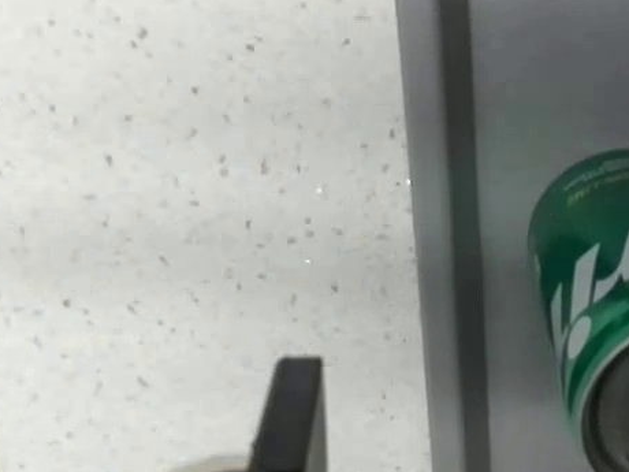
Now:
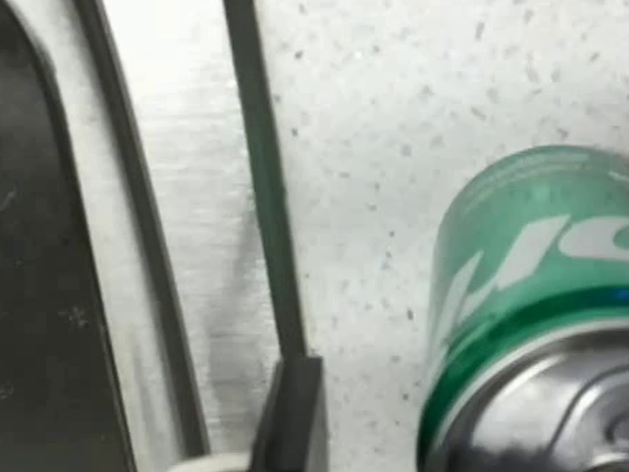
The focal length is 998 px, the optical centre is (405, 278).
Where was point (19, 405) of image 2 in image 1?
out of view
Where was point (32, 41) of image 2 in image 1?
out of view
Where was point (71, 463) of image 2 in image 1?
out of view
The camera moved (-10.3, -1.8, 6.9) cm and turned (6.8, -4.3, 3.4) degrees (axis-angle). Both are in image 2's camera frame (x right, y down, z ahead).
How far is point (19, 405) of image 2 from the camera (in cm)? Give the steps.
Match in image 1: out of view, so can't triangulate
Depth ≈ 40.6 cm
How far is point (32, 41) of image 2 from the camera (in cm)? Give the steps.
Match in image 1: out of view, so can't triangulate
Depth ≈ 22.9 cm
